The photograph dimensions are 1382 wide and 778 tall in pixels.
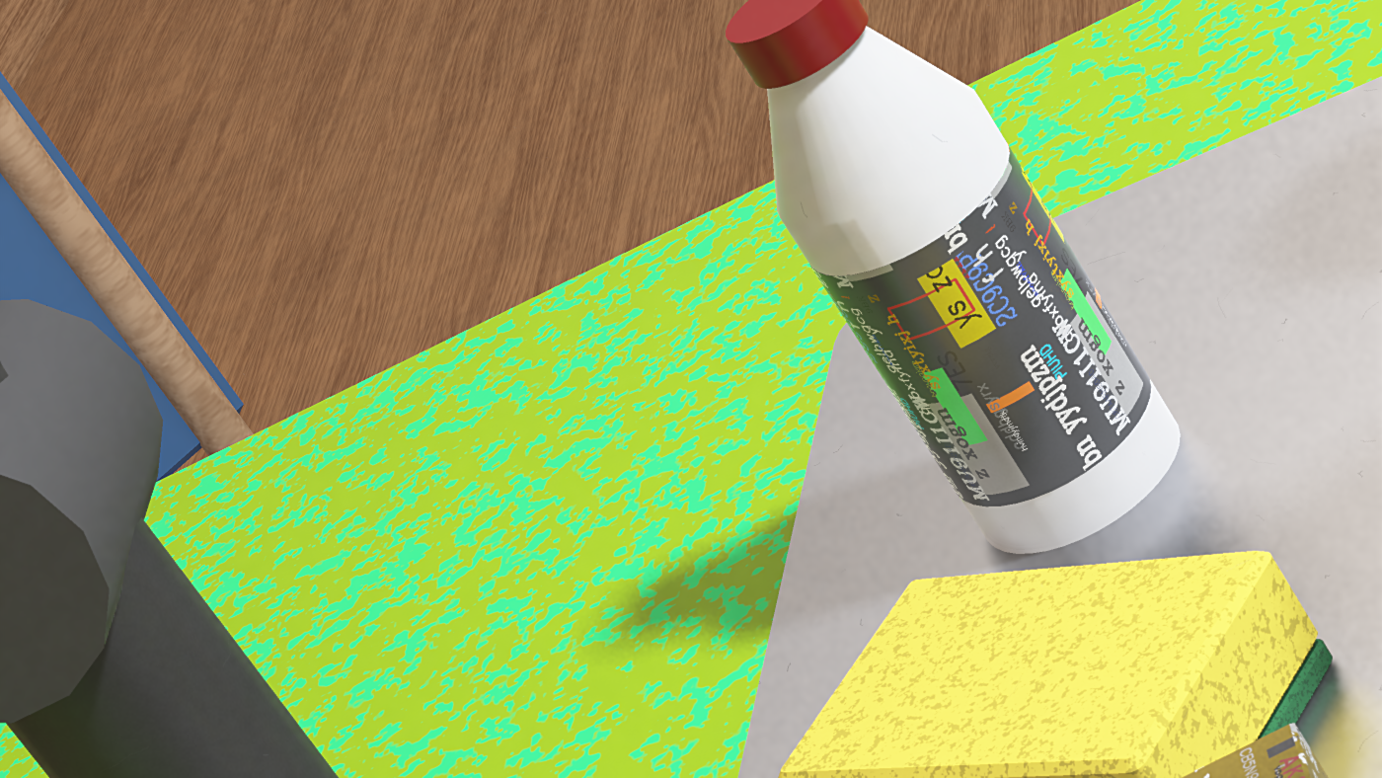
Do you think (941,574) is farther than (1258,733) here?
Yes

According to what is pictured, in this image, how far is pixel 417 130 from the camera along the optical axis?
168.87 inches

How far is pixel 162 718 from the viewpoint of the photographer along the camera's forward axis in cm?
81.5

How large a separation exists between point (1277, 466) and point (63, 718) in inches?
11.15

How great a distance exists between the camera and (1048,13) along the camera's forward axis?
3.607m

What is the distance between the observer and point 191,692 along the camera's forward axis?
81.9cm

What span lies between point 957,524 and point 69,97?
4.291 m

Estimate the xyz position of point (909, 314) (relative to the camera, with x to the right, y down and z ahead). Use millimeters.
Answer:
(50, -17, 892)

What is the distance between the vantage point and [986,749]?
2.640ft

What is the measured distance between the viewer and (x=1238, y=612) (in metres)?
0.799

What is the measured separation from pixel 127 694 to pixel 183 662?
0.014m

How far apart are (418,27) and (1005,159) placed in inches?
146.70

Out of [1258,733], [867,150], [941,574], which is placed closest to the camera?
[1258,733]

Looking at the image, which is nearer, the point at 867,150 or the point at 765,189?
the point at 867,150

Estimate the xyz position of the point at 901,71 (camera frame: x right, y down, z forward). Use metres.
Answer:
(0.048, -0.072, 0.883)

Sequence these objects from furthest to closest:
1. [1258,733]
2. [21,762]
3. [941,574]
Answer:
[21,762] > [941,574] > [1258,733]

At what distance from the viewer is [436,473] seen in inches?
45.41

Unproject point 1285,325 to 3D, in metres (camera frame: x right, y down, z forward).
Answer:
(0.144, -0.015, 0.948)

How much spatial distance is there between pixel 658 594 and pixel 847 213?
0.169 metres

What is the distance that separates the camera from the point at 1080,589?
0.836 meters

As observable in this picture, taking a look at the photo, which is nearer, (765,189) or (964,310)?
(964,310)

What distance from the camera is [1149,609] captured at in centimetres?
81.4

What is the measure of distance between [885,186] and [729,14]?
10.489 ft
